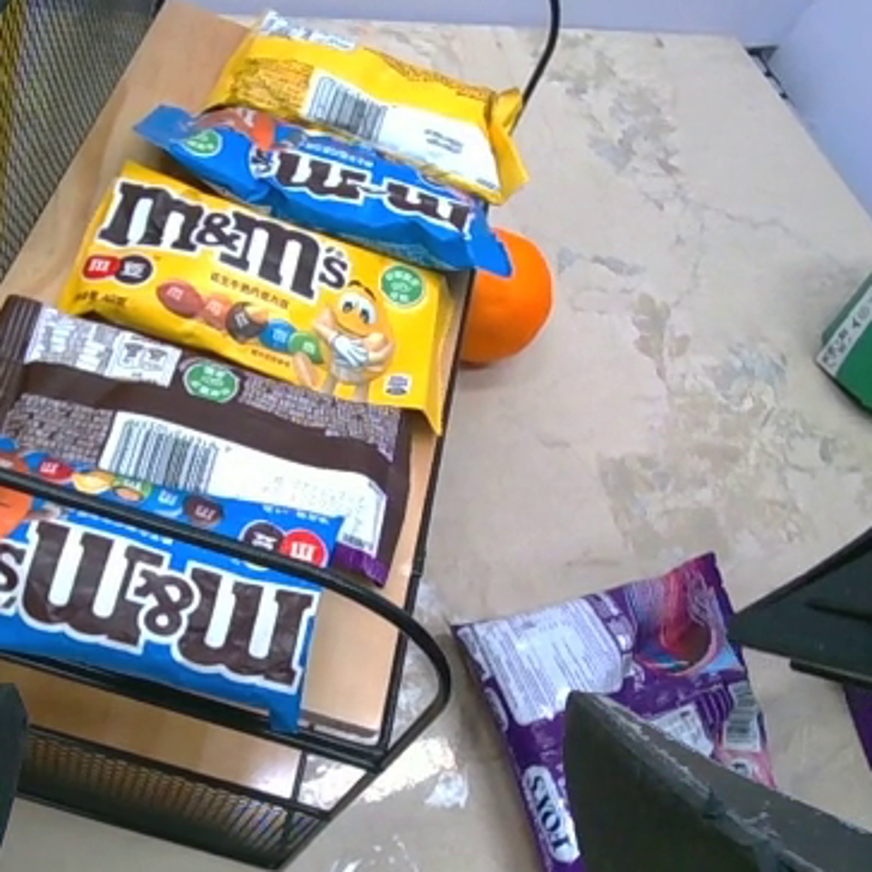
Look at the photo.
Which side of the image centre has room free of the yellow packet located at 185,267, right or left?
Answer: Right
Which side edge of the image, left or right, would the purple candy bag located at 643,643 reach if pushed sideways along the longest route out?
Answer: Left
